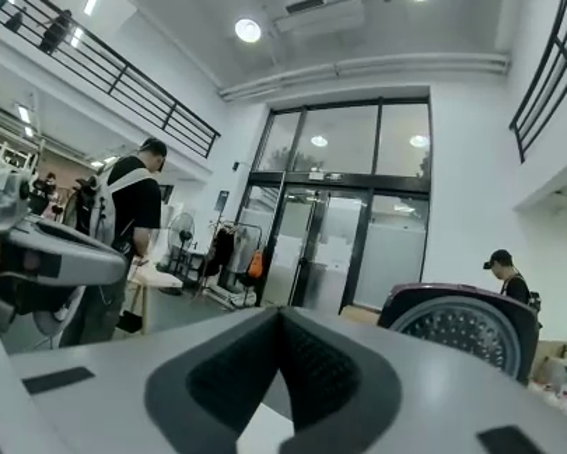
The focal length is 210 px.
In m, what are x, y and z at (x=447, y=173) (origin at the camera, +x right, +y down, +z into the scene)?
(2.369, -0.730, 2.536)

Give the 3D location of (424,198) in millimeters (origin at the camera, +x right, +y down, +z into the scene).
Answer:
(2155, -400, 2850)

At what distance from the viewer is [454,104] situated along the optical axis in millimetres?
2560

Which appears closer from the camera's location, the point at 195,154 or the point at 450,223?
the point at 450,223

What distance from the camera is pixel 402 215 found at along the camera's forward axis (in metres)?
2.990

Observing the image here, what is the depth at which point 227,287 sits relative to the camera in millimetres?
4194

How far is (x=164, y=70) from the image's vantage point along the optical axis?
3428 mm

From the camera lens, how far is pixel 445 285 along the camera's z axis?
29.0cm

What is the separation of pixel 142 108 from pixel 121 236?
3734 mm

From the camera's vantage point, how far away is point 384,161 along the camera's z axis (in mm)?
3258

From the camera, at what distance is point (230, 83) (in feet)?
15.686

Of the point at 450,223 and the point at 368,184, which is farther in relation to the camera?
the point at 368,184

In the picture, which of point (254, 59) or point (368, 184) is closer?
point (368, 184)

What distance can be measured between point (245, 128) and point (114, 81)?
294.2cm

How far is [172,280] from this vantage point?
1.570 metres

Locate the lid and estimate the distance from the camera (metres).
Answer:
(461, 329), 0.261 metres

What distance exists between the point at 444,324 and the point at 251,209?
4.278 meters

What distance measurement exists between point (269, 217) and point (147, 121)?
300.9cm
